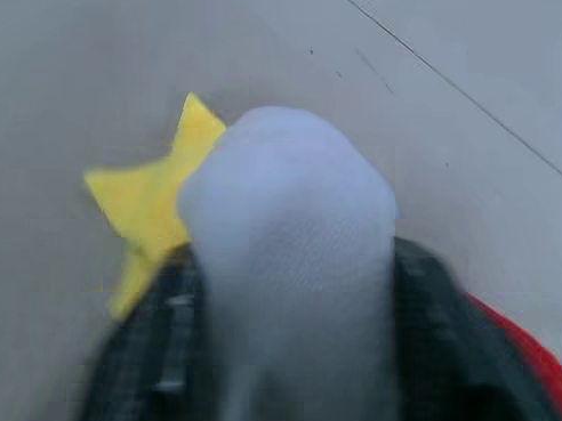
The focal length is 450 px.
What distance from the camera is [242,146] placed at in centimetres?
8.4

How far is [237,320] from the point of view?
76 mm

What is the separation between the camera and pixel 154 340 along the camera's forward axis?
6.4 centimetres

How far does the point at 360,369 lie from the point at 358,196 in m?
0.029

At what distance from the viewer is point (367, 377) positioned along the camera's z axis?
0.076 m

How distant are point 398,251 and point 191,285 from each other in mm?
35

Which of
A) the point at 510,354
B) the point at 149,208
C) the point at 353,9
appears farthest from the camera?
the point at 353,9

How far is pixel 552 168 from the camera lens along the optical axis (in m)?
0.178

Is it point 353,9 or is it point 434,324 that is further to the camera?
point 353,9

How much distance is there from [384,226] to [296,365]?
0.092ft

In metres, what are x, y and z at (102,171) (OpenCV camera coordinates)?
(-0.045, -0.010, 0.110)

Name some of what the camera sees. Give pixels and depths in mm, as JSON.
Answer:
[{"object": "rocket plush", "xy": [287, 247], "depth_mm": 77}]

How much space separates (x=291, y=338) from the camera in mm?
75

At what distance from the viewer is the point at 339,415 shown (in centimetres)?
7.6

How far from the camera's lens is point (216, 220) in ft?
0.263

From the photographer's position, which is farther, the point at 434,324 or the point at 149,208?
the point at 149,208

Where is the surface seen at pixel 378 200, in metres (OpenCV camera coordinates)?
(0.017, -0.002, 0.082)

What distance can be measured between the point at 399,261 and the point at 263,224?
0.023m
